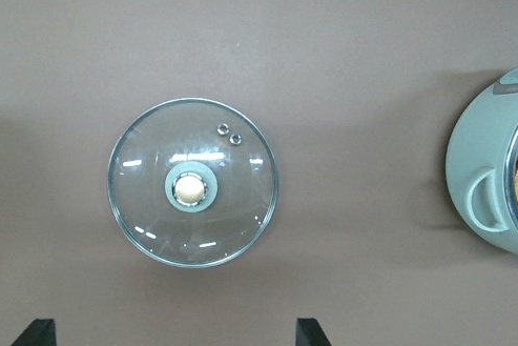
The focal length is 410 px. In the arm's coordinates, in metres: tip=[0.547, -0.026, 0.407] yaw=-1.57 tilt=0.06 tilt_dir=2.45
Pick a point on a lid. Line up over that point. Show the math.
Lid: pixel (192, 182)
Spot straight below the gripper: (207, 181)
Gap right in the image: about -0.019 m
Gap up in the image: about 0.001 m
Image right, in the arm's axes = (cos(yaw), sin(yaw)) = (cos(-1.57), sin(-1.57)) = (0.001, -1.000)
Image up, in the arm's axes = (-sin(yaw), cos(yaw)) = (1.000, 0.001)
Move = gap right * image right + gap up * image up = -0.019 * (0.001, -1.000) + 0.001 * (1.000, 0.001) = (0.001, 0.019) m
Goal = tip + move = (0.547, -0.026) + (0.001, 0.019) = (0.548, -0.007) m
Distance to move = sqrt(0.001^2 + 0.019^2) = 0.019 m
Lined up before moving (within 0.02 m)? 0.019 < 0.02, so yes
